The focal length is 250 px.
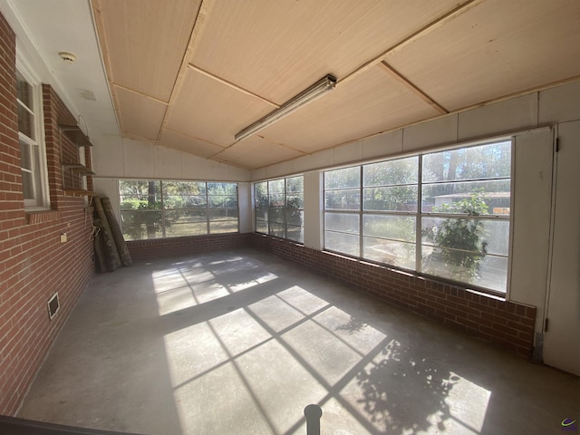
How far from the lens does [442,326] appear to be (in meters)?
3.10

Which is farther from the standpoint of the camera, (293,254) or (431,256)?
(293,254)

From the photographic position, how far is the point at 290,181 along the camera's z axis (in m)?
6.25

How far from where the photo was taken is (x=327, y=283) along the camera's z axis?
4676 millimetres

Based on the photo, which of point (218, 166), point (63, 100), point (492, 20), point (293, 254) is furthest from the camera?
point (218, 166)

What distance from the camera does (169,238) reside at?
680 centimetres

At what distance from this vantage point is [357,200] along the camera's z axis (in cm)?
438

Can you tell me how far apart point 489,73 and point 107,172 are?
23.8 ft

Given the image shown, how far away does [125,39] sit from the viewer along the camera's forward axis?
2363 millimetres

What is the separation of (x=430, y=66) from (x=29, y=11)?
338 cm

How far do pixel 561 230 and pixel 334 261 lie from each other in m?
3.10

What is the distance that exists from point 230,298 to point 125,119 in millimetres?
3929

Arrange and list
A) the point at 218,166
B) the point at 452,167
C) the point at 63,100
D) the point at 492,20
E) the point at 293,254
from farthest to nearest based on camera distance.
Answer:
the point at 218,166
the point at 293,254
the point at 63,100
the point at 452,167
the point at 492,20

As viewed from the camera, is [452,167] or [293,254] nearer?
[452,167]

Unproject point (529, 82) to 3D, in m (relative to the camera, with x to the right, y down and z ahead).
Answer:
(2.14, -1.21, 2.23)

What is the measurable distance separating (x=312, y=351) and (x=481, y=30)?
3.07m

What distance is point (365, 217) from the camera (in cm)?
423

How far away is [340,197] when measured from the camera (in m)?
4.76

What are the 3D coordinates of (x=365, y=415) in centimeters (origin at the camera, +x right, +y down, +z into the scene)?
(57, 148, 187)

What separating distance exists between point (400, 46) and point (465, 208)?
199 cm

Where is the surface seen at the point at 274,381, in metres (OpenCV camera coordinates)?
(-0.14, 1.45, 2.21)

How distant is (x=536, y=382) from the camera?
7.09 feet

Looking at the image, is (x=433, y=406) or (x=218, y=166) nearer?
(x=433, y=406)
